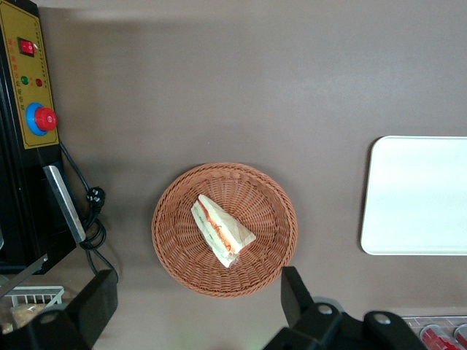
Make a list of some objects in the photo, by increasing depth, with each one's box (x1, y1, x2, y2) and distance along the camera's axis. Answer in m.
black and yellow machine: [0, 0, 76, 273]; 0.493 m
wrapped sandwich: [191, 195, 256, 268]; 0.514 m
brown wicker basket: [152, 163, 298, 298]; 0.588 m
white tray: [361, 136, 467, 255]; 0.608 m

